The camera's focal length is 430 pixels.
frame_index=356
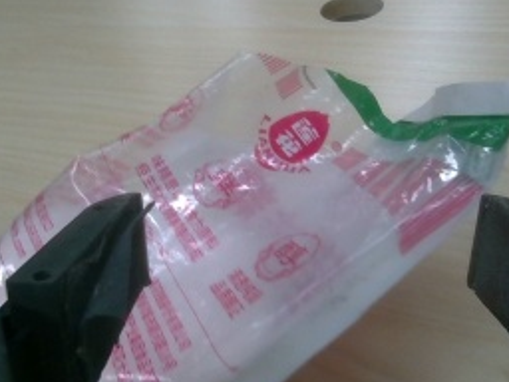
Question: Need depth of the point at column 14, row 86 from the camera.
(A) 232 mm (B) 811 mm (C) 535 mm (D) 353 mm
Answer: (D)

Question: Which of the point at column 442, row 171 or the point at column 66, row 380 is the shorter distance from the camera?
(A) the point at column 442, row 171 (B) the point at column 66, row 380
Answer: (B)

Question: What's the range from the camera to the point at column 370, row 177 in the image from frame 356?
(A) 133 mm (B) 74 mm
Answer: (A)

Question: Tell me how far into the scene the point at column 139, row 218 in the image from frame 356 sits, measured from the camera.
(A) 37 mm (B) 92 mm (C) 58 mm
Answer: (B)

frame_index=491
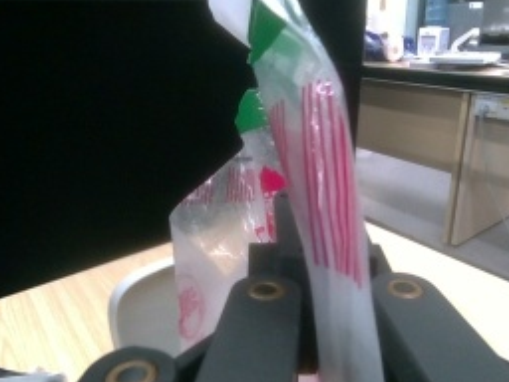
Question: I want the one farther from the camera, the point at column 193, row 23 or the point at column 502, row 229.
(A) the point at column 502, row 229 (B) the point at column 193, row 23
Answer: (A)

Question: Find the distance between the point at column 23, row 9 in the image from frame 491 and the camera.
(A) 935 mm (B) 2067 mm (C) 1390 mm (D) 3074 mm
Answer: (A)

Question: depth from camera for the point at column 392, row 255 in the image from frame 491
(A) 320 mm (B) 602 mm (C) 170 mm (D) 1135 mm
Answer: (B)

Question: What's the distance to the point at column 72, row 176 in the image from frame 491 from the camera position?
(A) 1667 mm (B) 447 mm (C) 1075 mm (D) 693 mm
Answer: (C)

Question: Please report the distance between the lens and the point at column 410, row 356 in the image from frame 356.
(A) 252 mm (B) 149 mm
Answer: (B)

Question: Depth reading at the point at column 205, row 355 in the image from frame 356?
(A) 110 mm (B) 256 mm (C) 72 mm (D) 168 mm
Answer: (A)

